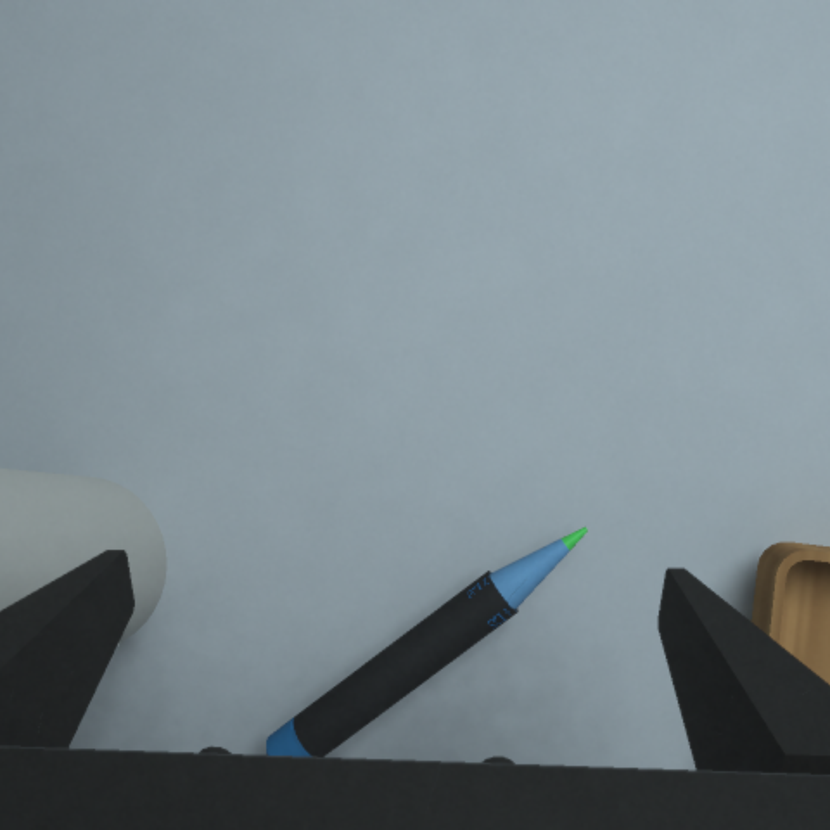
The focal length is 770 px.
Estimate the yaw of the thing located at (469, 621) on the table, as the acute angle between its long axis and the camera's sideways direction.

~37°

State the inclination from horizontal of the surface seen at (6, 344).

~0°

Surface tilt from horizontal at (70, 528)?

~84°

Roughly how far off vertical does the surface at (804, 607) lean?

~90°

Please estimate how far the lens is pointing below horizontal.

~81°

